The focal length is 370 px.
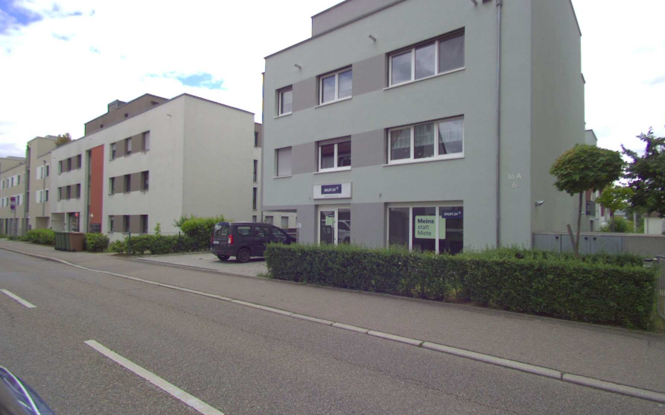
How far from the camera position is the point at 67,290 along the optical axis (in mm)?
8750

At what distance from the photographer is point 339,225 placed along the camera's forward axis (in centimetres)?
1512

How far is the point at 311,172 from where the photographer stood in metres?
15.8

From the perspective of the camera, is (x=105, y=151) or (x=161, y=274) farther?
(x=105, y=151)

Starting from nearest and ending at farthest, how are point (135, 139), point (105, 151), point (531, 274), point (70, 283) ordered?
point (531, 274)
point (70, 283)
point (135, 139)
point (105, 151)

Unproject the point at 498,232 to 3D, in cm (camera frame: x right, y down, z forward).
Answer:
(484, 71, 1102)

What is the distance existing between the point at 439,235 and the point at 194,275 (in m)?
7.95

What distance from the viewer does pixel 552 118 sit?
13151 millimetres

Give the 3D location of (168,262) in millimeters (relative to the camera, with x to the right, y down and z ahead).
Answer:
(-6588, 2150, 14709)

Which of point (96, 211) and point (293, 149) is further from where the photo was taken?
point (96, 211)

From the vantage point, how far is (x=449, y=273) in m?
7.08

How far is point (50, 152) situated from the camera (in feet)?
153

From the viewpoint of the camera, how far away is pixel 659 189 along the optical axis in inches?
644

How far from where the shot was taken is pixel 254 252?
49.2ft

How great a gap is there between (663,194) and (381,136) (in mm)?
12759

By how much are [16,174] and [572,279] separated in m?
69.3

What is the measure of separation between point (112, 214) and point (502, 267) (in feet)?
102

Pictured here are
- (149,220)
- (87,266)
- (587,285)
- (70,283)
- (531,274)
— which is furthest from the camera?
(149,220)

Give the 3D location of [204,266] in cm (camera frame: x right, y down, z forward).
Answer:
(-466, 210, 1342)

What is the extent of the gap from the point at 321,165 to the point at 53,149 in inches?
1869

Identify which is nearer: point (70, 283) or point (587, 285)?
point (587, 285)

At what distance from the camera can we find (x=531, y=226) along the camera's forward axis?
10458mm

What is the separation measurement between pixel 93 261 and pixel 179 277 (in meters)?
7.03
